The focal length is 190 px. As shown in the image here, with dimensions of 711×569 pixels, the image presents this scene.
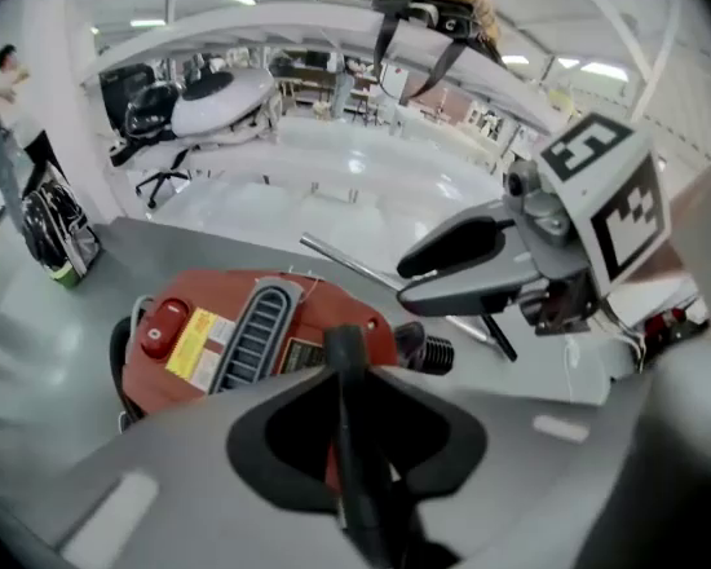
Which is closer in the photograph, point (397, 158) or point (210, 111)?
point (210, 111)

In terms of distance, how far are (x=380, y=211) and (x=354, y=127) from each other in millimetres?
563

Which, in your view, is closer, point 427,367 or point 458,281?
point 458,281

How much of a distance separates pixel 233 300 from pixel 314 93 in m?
5.798

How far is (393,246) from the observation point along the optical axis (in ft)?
3.517

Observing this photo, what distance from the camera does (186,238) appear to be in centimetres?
65.1

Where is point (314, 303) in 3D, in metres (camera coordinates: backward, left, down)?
(-0.171, 0.036, 0.017)

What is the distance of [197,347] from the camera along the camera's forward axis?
0.431 ft

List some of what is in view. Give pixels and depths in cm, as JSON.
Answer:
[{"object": "yellow label", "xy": [197, 343], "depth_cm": 13.3}, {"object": "red vacuum cleaner", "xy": [252, 326], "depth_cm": 11.2}]

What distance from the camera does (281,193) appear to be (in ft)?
3.745

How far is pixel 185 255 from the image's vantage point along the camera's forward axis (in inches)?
24.09

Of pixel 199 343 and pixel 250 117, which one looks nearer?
pixel 199 343

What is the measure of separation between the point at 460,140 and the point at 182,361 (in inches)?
55.36

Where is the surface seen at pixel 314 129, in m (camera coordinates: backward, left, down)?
(-0.699, 0.177, -0.685)

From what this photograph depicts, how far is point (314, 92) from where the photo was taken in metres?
3.426

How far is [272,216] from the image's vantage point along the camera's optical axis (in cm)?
99.1

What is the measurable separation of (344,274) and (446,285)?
0.623 meters

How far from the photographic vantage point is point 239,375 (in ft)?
0.317
